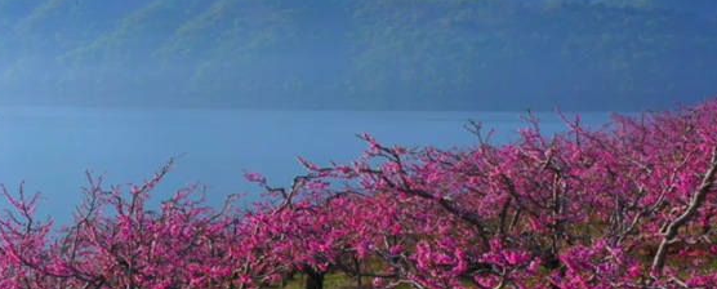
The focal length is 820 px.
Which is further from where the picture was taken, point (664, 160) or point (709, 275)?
point (664, 160)

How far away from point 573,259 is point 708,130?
15.8ft

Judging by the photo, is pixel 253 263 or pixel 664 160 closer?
pixel 253 263

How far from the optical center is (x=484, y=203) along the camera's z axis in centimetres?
678

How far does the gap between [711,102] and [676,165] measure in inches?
487

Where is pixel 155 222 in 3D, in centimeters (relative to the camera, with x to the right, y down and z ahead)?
(-168, 65, 667)

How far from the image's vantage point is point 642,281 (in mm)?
5577

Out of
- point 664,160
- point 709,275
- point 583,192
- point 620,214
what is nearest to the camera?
point 709,275

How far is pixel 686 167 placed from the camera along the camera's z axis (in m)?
7.45

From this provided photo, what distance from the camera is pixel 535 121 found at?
24.2 feet

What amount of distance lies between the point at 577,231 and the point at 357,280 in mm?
5552

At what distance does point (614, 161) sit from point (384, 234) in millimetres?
3337

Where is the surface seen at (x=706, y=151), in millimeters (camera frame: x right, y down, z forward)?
(3279, 66, 7907)

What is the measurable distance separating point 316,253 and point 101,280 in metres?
1.77

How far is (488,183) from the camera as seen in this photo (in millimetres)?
7505

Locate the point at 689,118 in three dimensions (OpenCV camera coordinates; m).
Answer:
(6.14, -0.49, 15.52)

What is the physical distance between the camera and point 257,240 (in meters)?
6.54

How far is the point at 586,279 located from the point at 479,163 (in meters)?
4.63

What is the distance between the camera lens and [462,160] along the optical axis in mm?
7323

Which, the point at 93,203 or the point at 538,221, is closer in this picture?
the point at 538,221

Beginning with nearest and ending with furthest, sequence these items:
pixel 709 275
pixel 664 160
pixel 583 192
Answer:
pixel 709 275 < pixel 583 192 < pixel 664 160

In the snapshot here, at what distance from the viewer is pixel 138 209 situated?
6.87m

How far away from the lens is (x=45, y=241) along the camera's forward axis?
7657 mm
